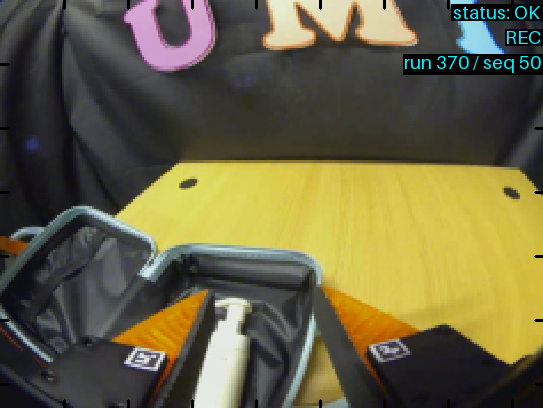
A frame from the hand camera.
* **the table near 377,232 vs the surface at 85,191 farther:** the surface at 85,191
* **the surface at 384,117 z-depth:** 19.9 inches
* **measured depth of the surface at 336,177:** 22.0 inches
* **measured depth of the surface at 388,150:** 22.3 inches
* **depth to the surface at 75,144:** 23.8 inches
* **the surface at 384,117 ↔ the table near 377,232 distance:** 13.2 inches
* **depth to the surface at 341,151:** 23.6 inches
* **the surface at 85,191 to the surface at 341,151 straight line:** 35.0 inches
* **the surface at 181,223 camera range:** 19.7 inches
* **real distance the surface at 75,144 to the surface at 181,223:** 23.5 inches
